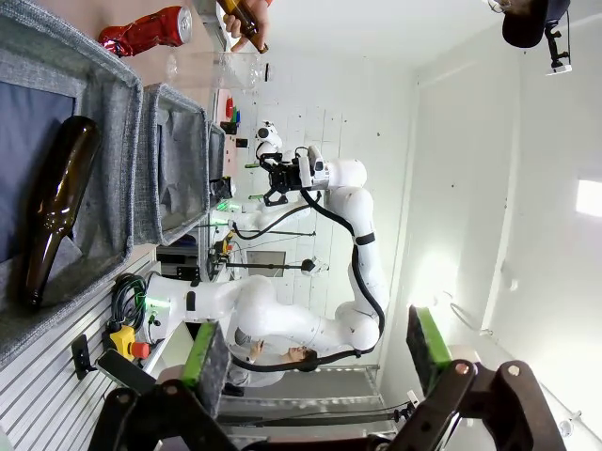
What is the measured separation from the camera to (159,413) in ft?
0.29

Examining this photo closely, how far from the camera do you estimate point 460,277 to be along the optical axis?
2533 millimetres

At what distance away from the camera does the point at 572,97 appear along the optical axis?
4.386ft

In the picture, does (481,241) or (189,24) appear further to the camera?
(481,241)

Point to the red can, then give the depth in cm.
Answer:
(146,31), 33.4 cm

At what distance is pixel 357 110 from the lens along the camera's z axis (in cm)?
344.7

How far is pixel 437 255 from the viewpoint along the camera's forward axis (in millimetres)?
2919

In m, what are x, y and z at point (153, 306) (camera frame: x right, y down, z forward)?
(-0.425, 0.217, 0.899)

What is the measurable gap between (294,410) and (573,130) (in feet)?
11.11

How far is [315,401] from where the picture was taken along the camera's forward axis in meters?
3.34

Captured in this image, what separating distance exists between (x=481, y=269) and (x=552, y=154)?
1.02m

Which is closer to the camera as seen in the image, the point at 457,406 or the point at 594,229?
the point at 457,406

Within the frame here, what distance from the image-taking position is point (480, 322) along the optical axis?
218.9 centimetres

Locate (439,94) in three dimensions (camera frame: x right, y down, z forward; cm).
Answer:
(131.0, -130.2, 288.0)

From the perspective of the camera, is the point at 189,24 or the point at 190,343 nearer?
the point at 189,24

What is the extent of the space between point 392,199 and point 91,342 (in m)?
3.43

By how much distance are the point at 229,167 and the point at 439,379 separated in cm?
252.4

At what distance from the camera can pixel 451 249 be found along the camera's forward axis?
8.902 feet
